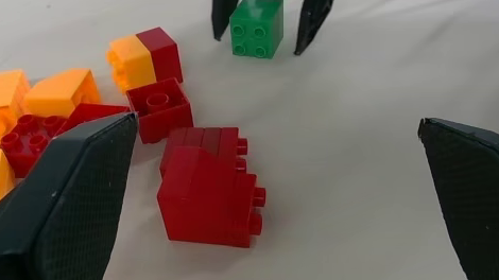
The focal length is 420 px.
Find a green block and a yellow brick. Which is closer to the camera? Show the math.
Green block: pixel (257, 16), depth ≈ 29.7 cm
Yellow brick: pixel (130, 59), depth ≈ 25.4 cm
Comparison: 25.4 < 29.7
Answer: yellow brick
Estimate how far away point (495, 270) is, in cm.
7.3
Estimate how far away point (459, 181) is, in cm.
8.5
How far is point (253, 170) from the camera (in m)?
0.216
